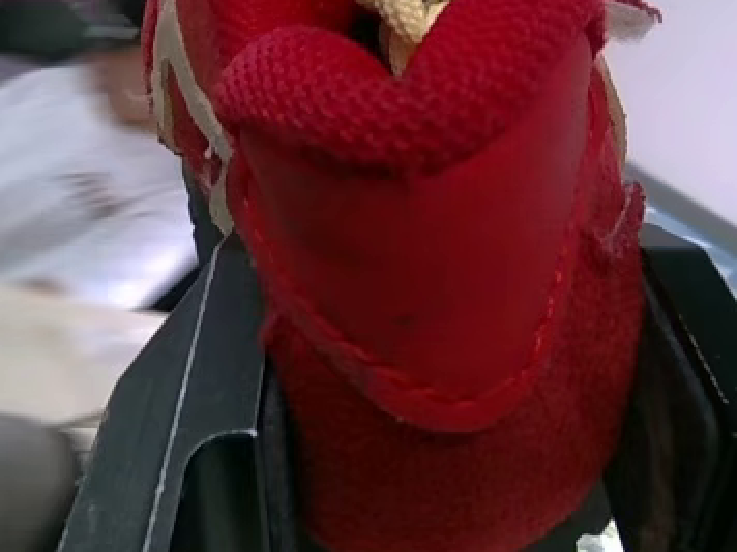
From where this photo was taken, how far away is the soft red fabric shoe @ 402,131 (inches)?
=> 2.2 inches
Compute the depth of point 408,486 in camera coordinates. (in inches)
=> 2.7 inches
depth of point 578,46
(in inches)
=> 2.4 inches
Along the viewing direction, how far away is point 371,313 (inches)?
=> 2.4 inches
